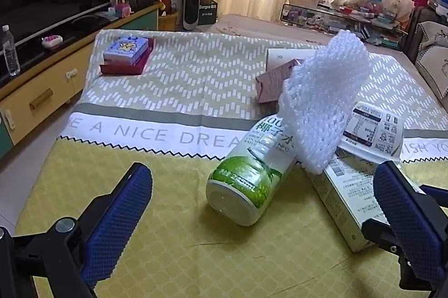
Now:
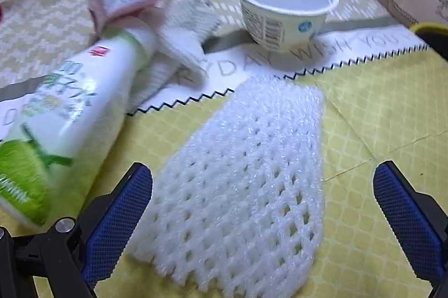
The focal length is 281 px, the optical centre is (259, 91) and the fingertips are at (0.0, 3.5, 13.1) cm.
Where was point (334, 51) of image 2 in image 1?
[416, 151]
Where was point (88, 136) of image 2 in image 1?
[288, 165]
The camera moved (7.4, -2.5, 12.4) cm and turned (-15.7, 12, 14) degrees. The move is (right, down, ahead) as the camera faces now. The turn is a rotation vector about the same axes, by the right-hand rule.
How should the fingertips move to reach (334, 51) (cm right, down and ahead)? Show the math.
Same point in image 1: (416, 151)
Lens distortion: too large to triangulate
Estimated depth ≈ 26.1 cm
Right of the camera ≈ 7.2 cm
Down from the camera ≈ -3.8 cm
From the fingertips = (right, down, depth) - fingertips = (7.2, -3.8, 26.1) - (0.0, 3.5, 13.1) = (7.2, -7.3, 13.0) cm
Between the fingers? no
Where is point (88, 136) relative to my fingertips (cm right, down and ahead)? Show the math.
Same point in image 1: (288, 165)
Lens distortion: too large to triangulate
Estimated depth ≈ 12.4 cm
Right of the camera ≈ -8.8 cm
Down from the camera ≈ 2.4 cm
From the fingertips = (right, down, depth) - fingertips = (-8.8, 2.4, 12.4) - (0.0, 3.5, 13.1) = (-8.8, -1.1, -0.7) cm
Between the fingers? no
